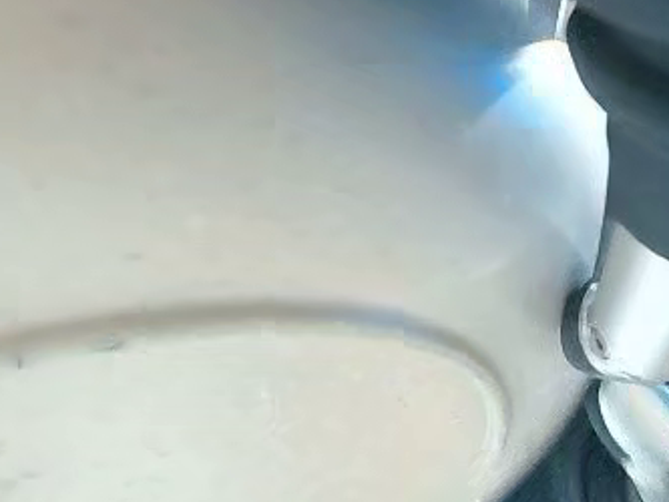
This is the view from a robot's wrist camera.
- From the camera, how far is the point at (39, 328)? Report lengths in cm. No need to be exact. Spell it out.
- ten centimetres
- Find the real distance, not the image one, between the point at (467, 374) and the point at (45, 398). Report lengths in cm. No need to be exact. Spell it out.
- eight centimetres
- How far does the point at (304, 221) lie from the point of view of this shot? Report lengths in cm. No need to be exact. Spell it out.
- eleven centimetres
